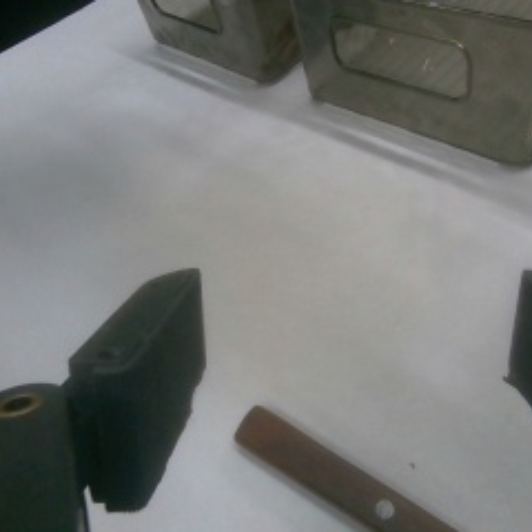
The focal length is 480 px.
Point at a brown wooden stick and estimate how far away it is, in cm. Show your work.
Position in the image: (271, 437)
Edges: (331, 501), (354, 466)
Span in the image = √((354 − 331)² + (501 − 466)²) = 42 px
Actual span ≈ 1.4 cm
Depth = focal length × actual span / span in the image = 480 × 1.4 / 42 = 16.0 cm
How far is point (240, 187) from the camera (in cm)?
27.9
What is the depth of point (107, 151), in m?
0.327
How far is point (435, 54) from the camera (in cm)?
24.5
